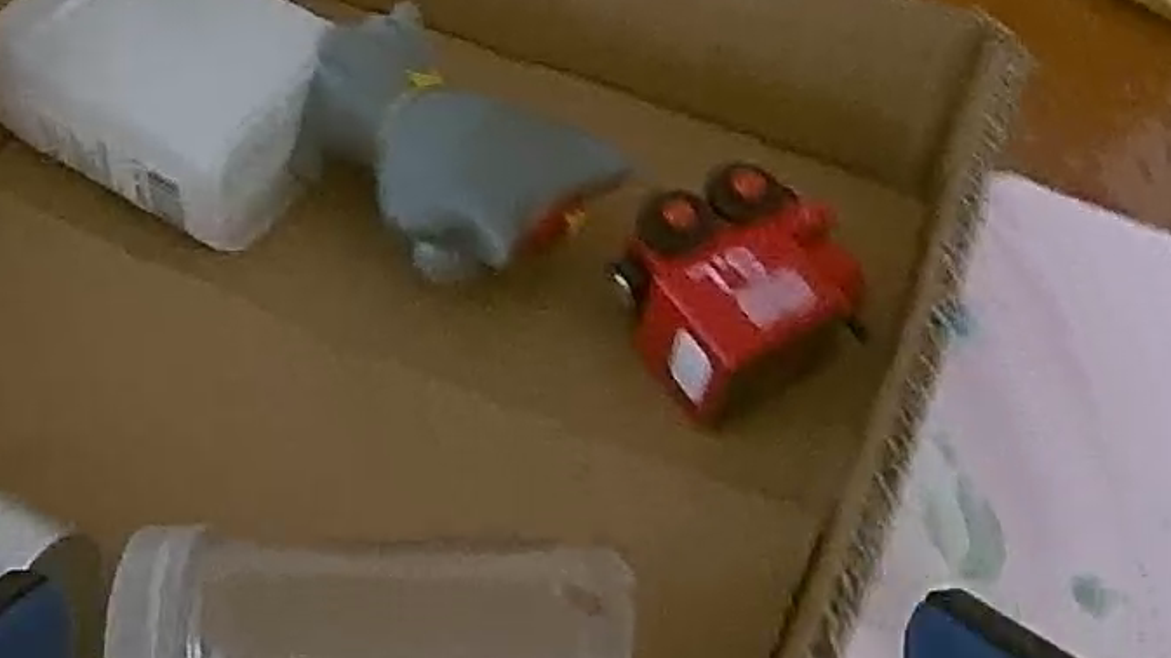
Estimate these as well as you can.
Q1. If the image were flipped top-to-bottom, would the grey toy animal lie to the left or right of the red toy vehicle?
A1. Left.

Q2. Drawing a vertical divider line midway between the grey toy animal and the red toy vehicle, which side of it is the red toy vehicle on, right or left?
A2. Right.

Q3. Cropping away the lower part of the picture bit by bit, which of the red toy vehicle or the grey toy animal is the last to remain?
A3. The grey toy animal.

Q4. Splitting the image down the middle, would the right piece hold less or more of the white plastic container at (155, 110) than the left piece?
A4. Less.

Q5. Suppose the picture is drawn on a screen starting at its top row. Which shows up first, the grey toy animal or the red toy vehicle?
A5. The grey toy animal.

